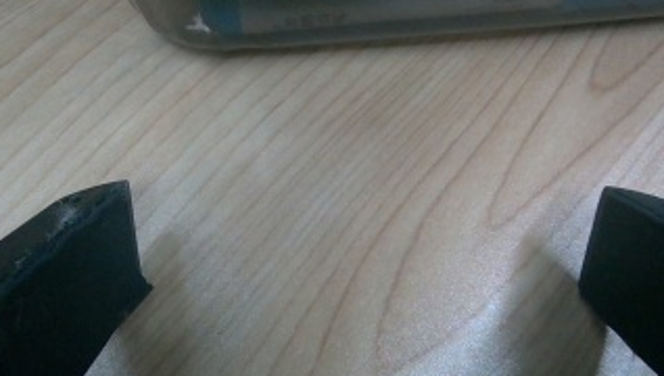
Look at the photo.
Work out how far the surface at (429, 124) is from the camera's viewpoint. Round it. 0.12 m, roughly.
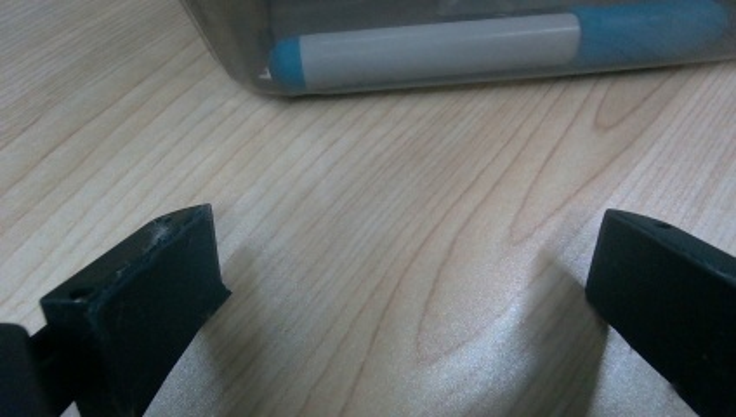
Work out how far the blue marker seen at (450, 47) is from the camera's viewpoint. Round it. 0.11 m, roughly.
